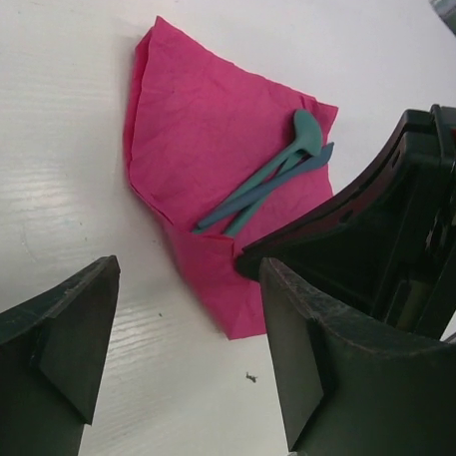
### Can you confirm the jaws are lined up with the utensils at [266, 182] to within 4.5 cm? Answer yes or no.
No

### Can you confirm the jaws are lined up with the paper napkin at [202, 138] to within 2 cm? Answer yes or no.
No

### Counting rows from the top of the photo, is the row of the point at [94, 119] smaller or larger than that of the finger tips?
The row number is smaller for the point at [94, 119].

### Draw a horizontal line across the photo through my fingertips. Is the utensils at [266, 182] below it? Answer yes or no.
No.

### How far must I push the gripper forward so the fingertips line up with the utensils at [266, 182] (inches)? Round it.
Looks like 5 in.

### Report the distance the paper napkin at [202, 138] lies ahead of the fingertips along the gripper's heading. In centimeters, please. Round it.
13 cm.

